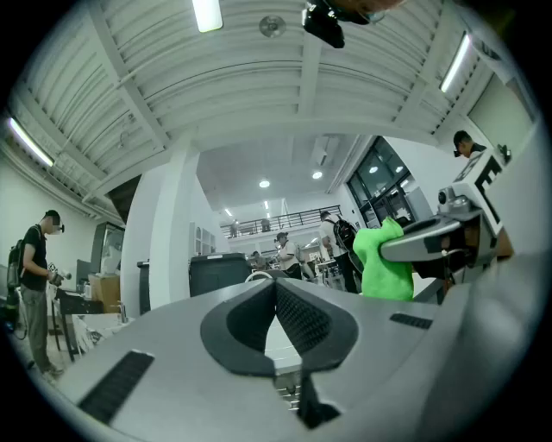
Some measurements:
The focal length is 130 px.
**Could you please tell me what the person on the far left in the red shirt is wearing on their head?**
The person on the far left is wearing a dark cap, but their shirt is black rather than red.

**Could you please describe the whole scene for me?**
This is a wide, fisheye view of a bright indoor workspace with white walls, a ribbed white ceiling and strip lights. A gripper's dark-padded jaws fill the foreground, and another gripper on the right is by a bright green, soft-looking item. Several people stand around the room, some wearing caps and backpacks, with boxes and dark bins nearby.

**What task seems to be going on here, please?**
It looks as though a gripper on the right is handling a soft, bright green item, perhaps a piece of fabric.

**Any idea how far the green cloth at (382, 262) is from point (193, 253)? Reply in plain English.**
Roughly 2.50 meters in a straight line.

